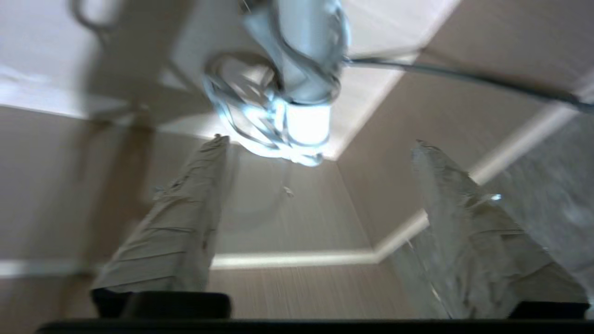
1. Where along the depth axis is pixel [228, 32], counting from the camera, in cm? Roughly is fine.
22 cm
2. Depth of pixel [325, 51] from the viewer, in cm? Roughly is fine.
18 cm
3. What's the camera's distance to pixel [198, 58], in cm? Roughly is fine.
23 cm
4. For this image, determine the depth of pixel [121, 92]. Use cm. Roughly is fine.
23 cm
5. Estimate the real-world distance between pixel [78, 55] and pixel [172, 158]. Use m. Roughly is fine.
0.10 m
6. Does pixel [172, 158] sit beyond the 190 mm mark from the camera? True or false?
true
